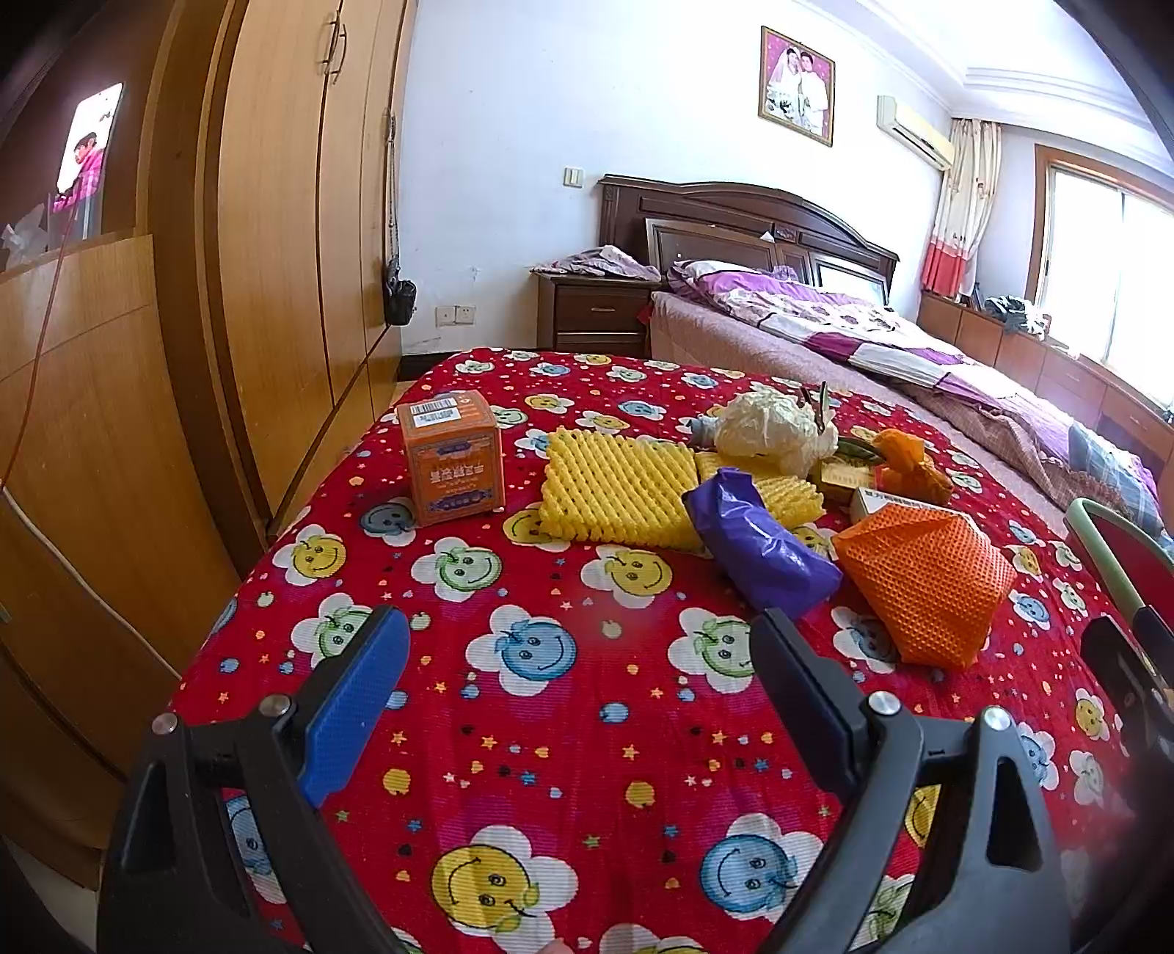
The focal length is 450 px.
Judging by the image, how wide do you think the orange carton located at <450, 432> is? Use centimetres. ~4.3 centimetres.
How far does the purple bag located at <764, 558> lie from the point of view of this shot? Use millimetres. ~169 millimetres.
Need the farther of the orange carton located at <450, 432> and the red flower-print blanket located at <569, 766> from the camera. The orange carton.
